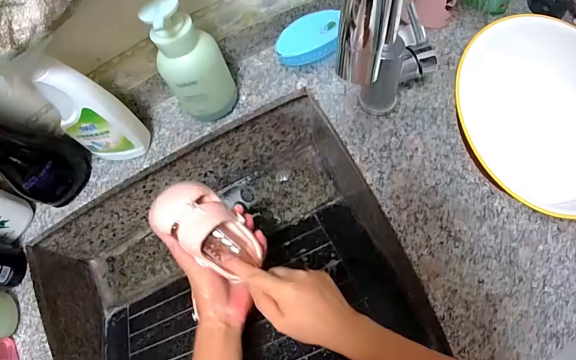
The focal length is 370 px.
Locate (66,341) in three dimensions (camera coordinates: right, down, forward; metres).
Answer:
(-0.344, 0.241, 0.458)

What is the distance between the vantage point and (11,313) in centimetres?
42.0

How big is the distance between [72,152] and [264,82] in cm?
29.6

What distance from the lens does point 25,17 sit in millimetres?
227

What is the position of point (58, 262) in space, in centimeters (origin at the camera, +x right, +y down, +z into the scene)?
(-40.6, 13.5, 55.1)

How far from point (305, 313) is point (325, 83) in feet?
1.015

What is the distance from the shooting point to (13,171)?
15.26 inches

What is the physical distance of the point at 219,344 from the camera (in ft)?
1.218

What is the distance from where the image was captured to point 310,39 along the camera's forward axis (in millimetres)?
477

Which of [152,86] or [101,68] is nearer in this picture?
[101,68]

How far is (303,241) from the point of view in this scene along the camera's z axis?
60.0 cm

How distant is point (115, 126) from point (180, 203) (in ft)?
0.461

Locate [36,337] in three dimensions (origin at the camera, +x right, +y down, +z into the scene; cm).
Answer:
(-37.4, 22.2, 41.7)

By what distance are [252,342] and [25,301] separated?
0.360 m

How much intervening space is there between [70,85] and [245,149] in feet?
1.019

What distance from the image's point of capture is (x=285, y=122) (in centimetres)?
58.5

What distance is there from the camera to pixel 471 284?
38.5cm

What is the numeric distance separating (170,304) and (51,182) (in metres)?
0.296

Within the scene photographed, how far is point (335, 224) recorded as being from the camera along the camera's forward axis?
23.89 inches
